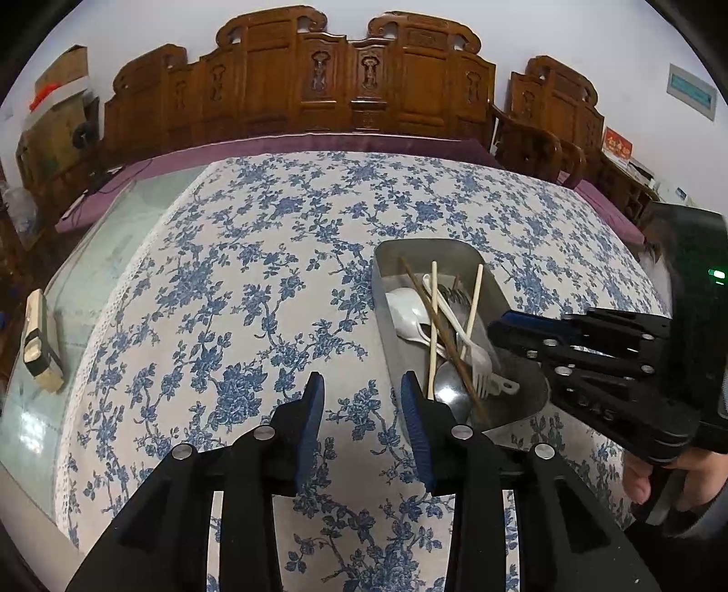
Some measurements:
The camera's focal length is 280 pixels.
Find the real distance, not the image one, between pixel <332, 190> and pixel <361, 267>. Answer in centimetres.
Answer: 20.9 cm
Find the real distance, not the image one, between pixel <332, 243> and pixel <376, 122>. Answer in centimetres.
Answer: 101.5 cm
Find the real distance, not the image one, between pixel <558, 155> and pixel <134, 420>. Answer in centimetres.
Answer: 113.5 cm
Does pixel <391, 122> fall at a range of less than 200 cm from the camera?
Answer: Yes
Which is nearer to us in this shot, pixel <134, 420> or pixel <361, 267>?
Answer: Pixel <134, 420>
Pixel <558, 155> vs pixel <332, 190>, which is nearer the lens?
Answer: Pixel <332, 190>
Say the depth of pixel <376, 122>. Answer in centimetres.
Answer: 104.6 cm
